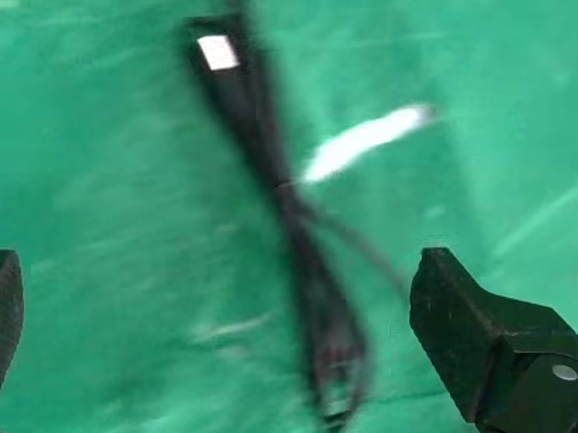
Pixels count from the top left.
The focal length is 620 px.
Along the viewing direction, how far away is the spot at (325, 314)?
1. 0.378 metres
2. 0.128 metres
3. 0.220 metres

3

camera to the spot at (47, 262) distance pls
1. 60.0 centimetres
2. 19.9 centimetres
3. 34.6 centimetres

2

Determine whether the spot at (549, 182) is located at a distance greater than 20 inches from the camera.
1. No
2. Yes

1

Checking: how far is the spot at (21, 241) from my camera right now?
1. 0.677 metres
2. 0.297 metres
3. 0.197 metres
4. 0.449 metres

3

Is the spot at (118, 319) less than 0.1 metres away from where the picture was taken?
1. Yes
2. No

2

